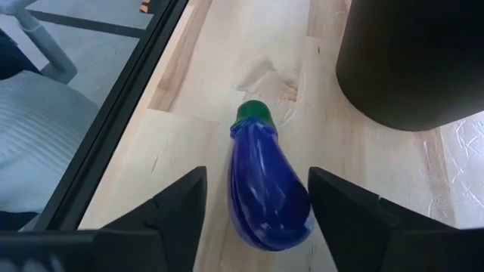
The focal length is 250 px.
Going by the picture from the wrist, should the gripper shift up or shift down to point at the plant pot at pixel (412,61)? -> Up.
Which way should I jog the tool to line it up with the plant pot at pixel (412,61), left or right? -> Right.
How far must the jaws travel forward to reach the level of the plant pot at pixel (412,61), in centimeters? -> ~1.2 centimetres.
